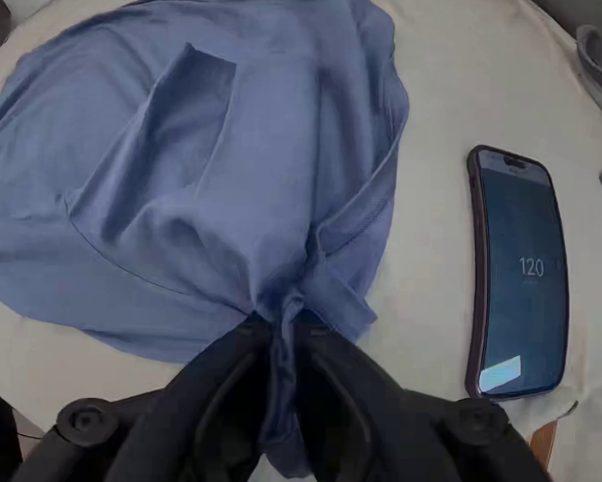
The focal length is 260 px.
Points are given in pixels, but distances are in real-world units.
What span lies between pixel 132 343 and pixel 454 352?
168 millimetres

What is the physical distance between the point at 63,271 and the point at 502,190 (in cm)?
28.5

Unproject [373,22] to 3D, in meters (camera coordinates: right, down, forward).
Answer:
(0.070, -0.190, 0.175)

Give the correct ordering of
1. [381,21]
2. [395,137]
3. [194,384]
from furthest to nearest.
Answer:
[381,21] > [395,137] > [194,384]

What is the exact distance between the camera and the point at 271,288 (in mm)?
107

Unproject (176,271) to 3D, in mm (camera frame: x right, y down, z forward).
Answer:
(-61, 16, 122)

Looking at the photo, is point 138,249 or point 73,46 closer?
point 138,249

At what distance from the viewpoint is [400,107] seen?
15.6 cm

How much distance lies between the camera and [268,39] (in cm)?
17.3

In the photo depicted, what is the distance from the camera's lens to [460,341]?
0.395 feet

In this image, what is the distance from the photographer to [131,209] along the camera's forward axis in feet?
0.440

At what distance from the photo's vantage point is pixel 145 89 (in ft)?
0.535

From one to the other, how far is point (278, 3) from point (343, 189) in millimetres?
226

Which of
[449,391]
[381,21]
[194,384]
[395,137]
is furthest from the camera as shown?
[381,21]

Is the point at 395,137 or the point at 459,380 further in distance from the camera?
the point at 395,137

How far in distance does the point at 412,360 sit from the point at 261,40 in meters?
0.246

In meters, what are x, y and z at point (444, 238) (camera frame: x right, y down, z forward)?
(0.081, 0.001, 0.136)

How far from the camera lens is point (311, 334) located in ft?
0.304

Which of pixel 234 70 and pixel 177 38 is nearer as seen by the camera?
pixel 234 70

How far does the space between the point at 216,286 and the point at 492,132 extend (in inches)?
8.51

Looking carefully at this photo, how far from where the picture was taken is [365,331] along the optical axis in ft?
0.401

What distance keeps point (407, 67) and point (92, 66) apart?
1.040 ft

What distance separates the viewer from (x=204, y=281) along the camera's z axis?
0.120m
